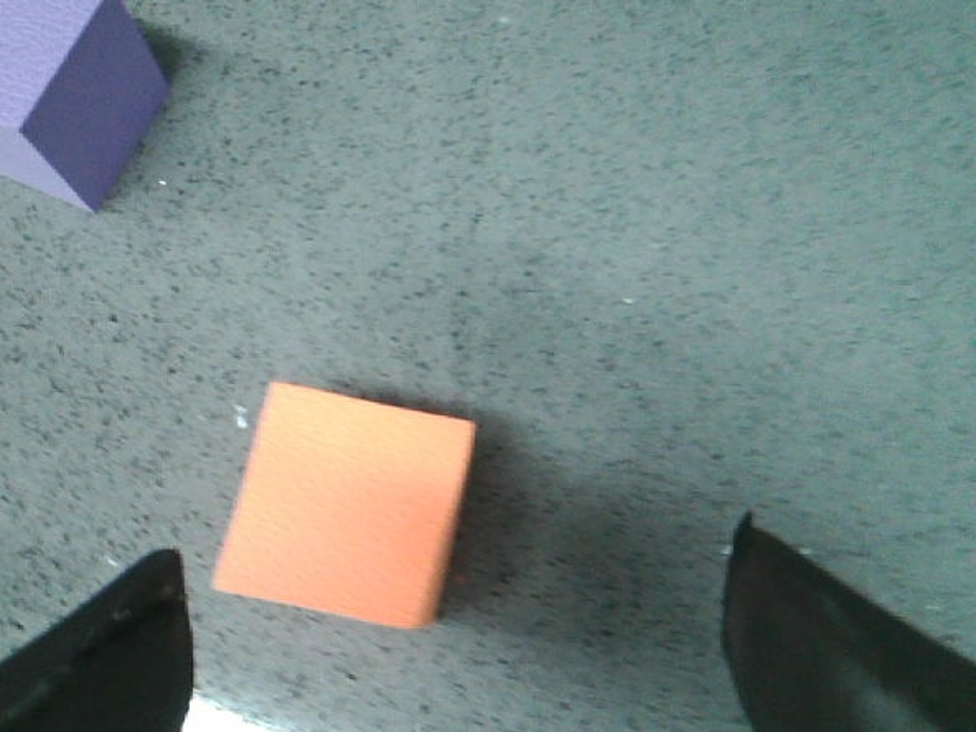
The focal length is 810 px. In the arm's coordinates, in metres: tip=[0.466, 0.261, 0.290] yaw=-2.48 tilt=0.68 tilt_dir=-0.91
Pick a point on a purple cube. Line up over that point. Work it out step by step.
Purple cube: pixel (43, 89)
Where the gripper would land: (463, 627)
Error right in the picture ≈ -0.127 m
Error up in the picture ≈ 0.162 m
Picture right, in the arm's axes = (cos(yaw), sin(yaw)) = (cos(-2.48), sin(-2.48)) = (-0.789, -0.614)
Picture up, in the arm's axes = (-sin(yaw), cos(yaw)) = (0.614, -0.789)
Move = error right * picture right + error up * picture up = -0.127 * (-0.789, -0.614) + 0.162 * (0.614, -0.789) = (0.200, -0.050) m
Goal = tip + move = (0.466, 0.261) + (0.200, -0.050) = (0.666, 0.211) m
Distance to move = sqrt(0.200^2 + (-0.050)^2) = 0.206 m
Lined up before the move (within 0.02 m)? 0.206 >= 0.02, so no
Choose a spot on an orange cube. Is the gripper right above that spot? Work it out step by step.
Orange cube: pixel (351, 493)
Where the gripper would land: (463, 627)
Error right in the picture ≈ -0.030 m
Error up in the picture ≈ 0.035 m
Picture right, in the arm's axes = (cos(yaw), sin(yaw)) = (cos(-2.48), sin(-2.48)) = (-0.789, -0.614)
Picture up, in the arm's axes = (-sin(yaw), cos(yaw)) = (0.614, -0.789)
Move = error right * picture right + error up * picture up = -0.030 * (-0.789, -0.614) + 0.035 * (0.614, -0.789) = (0.045, -0.009) m
Goal = tip + move = (0.466, 0.261) + (0.045, -0.009) = (0.511, 0.252) m
Distance to move = sqrt(0.045^2 + (-0.009)^2) = 0.046 m
Lined up (within 0.02 m)? 0.046 >= 0.02, so no
